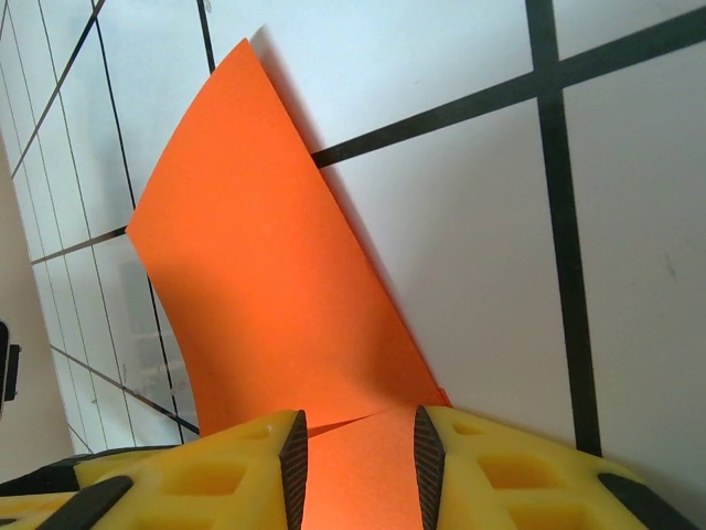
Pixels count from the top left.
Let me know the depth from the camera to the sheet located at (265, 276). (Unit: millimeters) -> About 126 millimetres
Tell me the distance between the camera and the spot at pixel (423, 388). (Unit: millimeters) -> About 94 millimetres
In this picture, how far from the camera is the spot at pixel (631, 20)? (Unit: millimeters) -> About 57 millimetres
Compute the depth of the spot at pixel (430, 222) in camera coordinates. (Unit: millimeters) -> About 86 millimetres
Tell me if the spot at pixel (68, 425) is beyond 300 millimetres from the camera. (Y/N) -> Y
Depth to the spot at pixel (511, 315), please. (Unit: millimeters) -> About 77 millimetres
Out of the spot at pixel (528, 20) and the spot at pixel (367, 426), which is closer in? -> The spot at pixel (528, 20)
